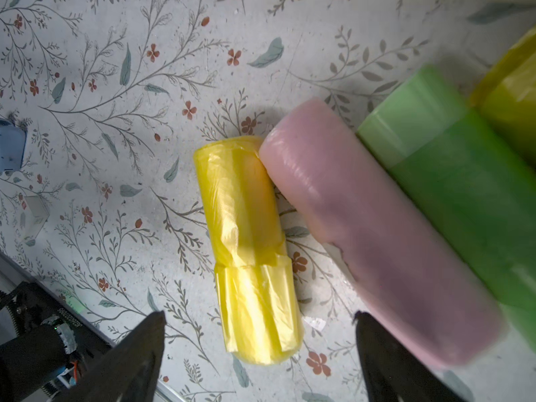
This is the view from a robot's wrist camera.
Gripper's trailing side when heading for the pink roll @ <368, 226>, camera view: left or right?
Left.
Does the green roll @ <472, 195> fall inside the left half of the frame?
No.
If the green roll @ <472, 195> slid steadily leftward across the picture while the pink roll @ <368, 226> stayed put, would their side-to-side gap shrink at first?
Yes.
